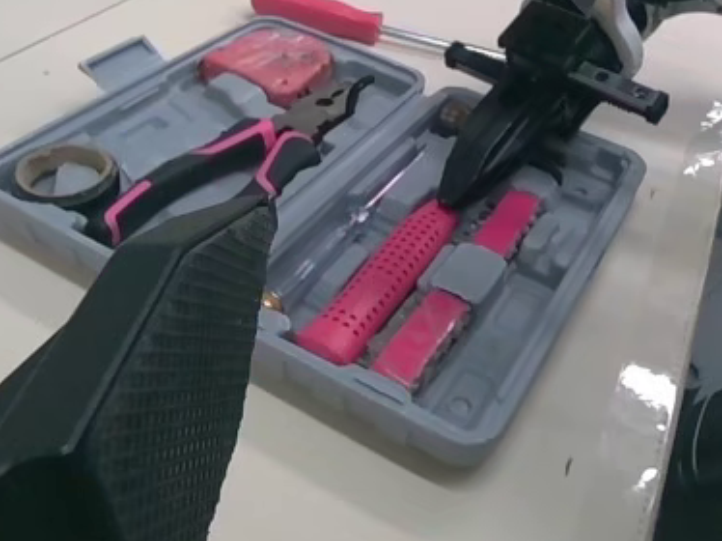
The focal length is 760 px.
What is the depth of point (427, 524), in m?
0.225
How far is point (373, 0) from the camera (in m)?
0.524
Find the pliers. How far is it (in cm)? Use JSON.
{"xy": [280, 142], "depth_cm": 34.8}
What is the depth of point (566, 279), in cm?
30.1
